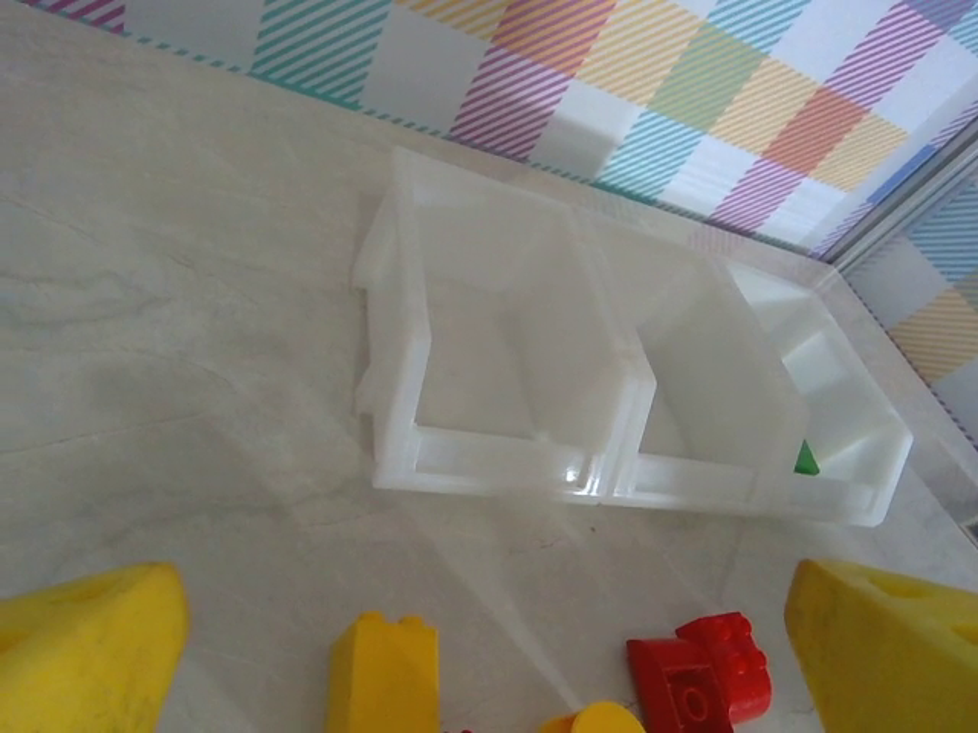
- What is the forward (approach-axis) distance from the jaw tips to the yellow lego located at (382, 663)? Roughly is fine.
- roughly 7 cm
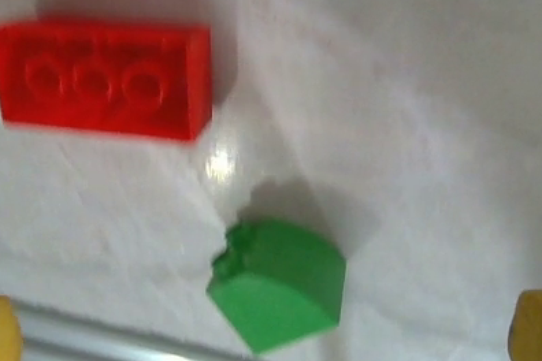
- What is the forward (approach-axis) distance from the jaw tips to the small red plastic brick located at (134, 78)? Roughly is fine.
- roughly 8 cm
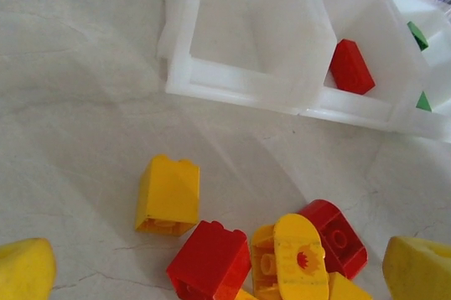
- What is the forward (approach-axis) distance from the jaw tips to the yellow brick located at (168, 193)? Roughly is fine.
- roughly 9 cm
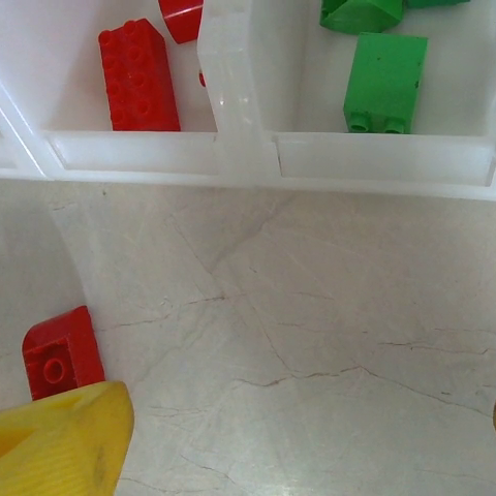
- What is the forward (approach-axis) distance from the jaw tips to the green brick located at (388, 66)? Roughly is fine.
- roughly 13 cm
